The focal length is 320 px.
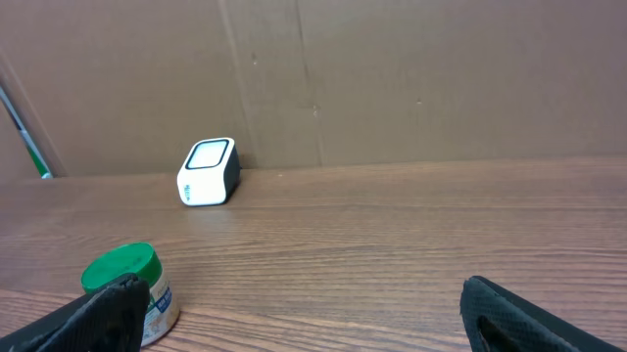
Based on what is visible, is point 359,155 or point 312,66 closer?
point 312,66

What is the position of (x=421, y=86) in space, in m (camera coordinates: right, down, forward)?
(0.195, -0.155, 0.556)

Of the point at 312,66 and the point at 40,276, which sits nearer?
the point at 40,276

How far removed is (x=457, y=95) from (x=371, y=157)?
190 millimetres

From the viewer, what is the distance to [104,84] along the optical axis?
29.21 inches

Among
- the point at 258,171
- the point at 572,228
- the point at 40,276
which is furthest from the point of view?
the point at 258,171

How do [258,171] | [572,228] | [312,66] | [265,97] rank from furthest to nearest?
1. [258,171]
2. [265,97]
3. [312,66]
4. [572,228]

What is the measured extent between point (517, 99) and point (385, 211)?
301mm

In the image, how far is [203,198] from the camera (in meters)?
0.570

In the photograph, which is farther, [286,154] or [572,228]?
[286,154]

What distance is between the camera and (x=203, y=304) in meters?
0.356

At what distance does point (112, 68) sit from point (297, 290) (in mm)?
675

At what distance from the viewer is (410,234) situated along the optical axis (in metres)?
0.417

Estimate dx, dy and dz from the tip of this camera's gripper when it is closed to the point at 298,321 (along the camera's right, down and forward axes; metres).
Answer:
(-0.012, 0.112, 0.223)

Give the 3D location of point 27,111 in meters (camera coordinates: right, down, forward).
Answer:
(-0.784, -0.174, 0.872)

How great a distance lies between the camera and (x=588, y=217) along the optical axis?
393 mm

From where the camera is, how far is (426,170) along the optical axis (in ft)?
1.891

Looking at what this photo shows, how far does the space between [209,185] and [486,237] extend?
1.428 feet

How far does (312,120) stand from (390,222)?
279 millimetres

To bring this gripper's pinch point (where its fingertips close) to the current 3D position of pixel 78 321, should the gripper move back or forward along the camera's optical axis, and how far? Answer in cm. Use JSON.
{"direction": "back", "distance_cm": 3.1}

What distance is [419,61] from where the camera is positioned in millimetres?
537

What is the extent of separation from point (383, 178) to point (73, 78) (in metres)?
0.769

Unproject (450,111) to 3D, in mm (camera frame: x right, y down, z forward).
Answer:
(248, -112, 562)

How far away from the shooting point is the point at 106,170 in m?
0.881

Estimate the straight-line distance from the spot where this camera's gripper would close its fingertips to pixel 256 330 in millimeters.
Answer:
257

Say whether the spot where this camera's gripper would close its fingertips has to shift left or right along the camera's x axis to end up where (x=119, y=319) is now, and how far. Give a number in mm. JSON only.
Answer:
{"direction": "left", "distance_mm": 47}

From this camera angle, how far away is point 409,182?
0.547m
